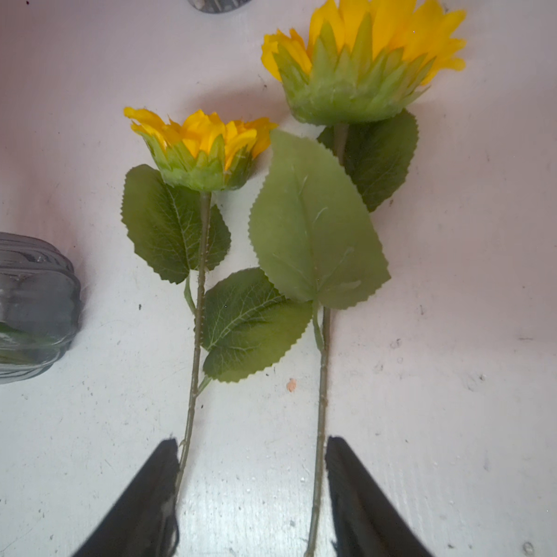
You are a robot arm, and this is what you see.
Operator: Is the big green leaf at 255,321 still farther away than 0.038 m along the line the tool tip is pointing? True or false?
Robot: true
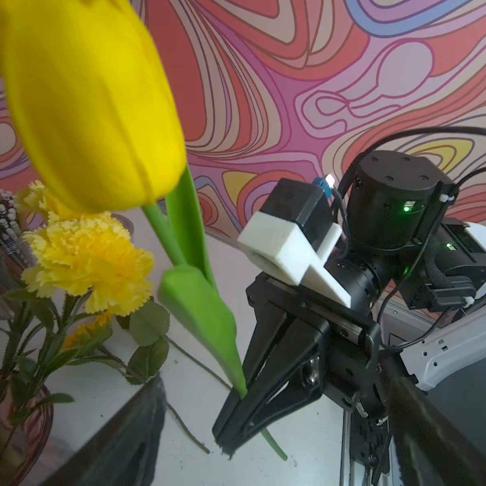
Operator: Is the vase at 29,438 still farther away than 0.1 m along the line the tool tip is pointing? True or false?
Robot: false
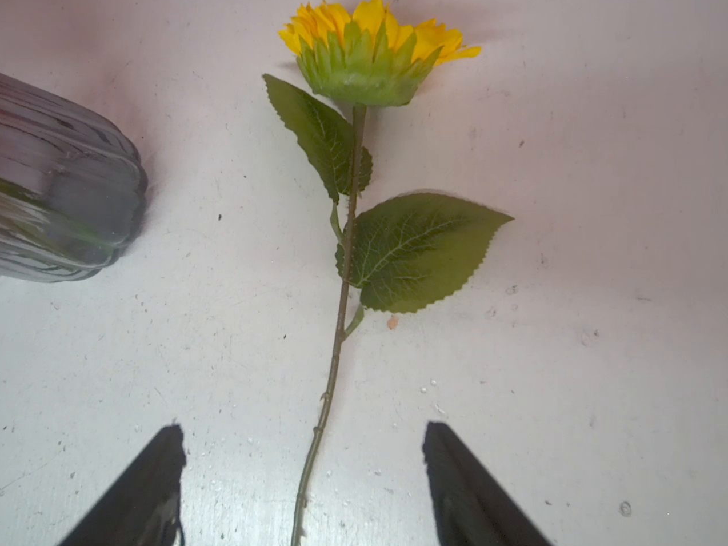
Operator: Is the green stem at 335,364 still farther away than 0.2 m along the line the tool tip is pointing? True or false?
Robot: false
